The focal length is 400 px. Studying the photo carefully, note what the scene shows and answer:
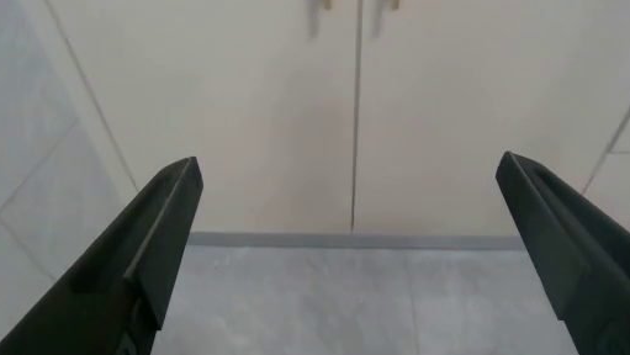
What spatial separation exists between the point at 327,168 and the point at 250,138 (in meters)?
0.129

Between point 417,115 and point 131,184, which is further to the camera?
point 131,184

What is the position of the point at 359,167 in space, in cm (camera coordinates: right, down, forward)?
(7.1, -1.7, 64.3)

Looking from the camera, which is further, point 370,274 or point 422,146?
point 370,274

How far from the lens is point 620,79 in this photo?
20.24 inches

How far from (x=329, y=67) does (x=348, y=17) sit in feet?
0.223

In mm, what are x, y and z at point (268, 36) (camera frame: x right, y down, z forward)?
(-57, -174, 504)

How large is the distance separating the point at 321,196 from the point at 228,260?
0.894ft

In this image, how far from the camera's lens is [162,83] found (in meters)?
0.556

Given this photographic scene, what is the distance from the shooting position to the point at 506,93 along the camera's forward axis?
0.537 m

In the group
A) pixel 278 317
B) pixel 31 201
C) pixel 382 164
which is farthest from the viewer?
pixel 278 317

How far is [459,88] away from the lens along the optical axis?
537 mm

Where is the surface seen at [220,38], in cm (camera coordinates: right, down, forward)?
(-11.7, -17.2, 51.0)

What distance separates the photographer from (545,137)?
22.92 inches

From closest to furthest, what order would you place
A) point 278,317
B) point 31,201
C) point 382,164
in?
point 31,201, point 382,164, point 278,317

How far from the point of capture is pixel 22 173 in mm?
504

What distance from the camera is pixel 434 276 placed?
786mm

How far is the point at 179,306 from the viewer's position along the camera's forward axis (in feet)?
2.505

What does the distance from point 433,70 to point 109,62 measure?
1.390 ft

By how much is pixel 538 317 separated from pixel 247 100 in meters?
0.627

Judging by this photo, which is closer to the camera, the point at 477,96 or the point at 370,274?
the point at 477,96

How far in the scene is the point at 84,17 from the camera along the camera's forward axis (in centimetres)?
50.0

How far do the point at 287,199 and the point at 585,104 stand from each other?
1.514 ft
